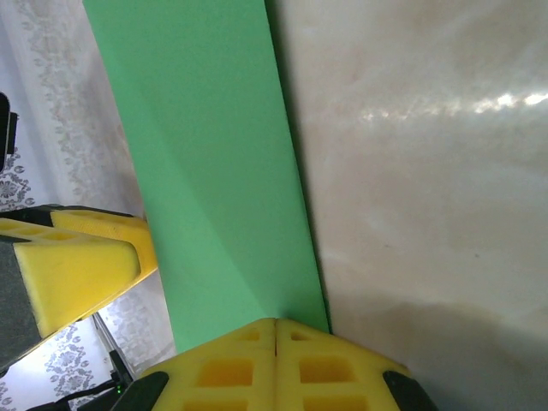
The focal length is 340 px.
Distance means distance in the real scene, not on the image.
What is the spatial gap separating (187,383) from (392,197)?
0.05 metres

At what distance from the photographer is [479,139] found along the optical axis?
0.143ft

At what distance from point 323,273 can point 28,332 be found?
0.357ft

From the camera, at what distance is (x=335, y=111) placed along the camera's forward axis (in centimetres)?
6.1

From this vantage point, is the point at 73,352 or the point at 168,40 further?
the point at 73,352

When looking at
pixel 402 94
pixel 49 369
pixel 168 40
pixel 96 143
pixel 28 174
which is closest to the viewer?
pixel 402 94

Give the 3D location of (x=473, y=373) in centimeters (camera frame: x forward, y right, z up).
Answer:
(5.3, 3.2, -2.6)

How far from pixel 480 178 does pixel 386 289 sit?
2.7cm

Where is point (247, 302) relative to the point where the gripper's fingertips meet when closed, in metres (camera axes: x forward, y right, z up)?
(0.011, -0.009, 0.006)

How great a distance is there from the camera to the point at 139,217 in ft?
0.61

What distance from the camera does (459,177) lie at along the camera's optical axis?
0.05 metres

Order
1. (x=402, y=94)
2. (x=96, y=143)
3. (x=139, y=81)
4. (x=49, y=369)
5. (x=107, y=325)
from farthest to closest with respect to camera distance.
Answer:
(x=49, y=369) → (x=107, y=325) → (x=96, y=143) → (x=139, y=81) → (x=402, y=94)

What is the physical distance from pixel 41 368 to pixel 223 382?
30.82 inches

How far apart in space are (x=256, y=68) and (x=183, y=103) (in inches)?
1.42

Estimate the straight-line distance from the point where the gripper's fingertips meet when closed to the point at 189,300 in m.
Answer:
0.06

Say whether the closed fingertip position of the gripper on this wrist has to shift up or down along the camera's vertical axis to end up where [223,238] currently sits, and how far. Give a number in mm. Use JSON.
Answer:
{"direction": "up", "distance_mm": 26}

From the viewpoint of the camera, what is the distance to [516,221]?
0.04 meters

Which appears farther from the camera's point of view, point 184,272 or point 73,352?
point 73,352

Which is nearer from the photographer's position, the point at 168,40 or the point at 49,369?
the point at 168,40

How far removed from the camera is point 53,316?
0.12 m

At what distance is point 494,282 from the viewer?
47mm

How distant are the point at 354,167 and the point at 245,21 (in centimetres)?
3.9

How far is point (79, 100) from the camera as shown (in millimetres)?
236

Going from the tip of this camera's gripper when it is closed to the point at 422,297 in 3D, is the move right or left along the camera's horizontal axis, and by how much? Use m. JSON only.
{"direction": "right", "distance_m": 0.025}

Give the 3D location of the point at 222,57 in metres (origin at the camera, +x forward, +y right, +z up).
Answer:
(0.079, -0.012, 0.036)

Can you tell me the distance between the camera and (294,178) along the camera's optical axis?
0.07 metres

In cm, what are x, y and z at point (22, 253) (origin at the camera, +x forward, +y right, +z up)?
(11.3, -8.5, -1.5)
